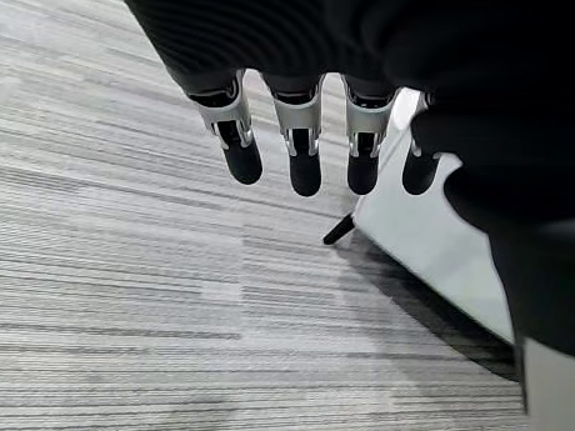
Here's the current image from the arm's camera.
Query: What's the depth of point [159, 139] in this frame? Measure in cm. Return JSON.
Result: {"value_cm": 81.2}
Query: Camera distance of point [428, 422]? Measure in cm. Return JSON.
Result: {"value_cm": 63.6}
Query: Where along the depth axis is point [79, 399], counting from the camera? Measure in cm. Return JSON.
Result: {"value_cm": 50.6}
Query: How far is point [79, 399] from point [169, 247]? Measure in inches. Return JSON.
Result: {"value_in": 10.2}
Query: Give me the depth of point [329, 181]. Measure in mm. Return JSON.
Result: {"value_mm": 917}
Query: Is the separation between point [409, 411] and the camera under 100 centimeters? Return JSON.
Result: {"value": true}
